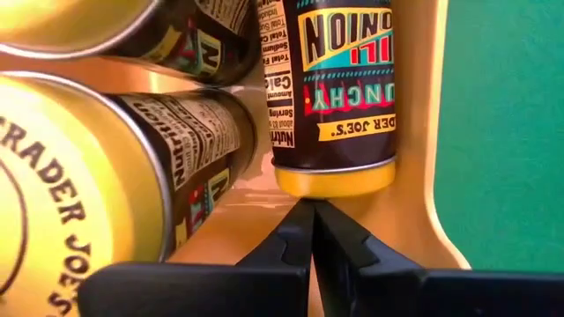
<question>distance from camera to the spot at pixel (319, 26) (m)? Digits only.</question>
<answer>0.09</answer>
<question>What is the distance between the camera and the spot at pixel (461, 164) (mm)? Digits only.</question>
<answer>143</answer>
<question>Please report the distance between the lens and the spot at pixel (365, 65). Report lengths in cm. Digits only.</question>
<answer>9</answer>
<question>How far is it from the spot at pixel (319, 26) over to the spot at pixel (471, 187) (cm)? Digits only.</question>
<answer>12</answer>
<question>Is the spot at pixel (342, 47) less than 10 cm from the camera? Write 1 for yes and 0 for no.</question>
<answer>1</answer>
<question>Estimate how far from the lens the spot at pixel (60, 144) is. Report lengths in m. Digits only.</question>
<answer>0.05</answer>
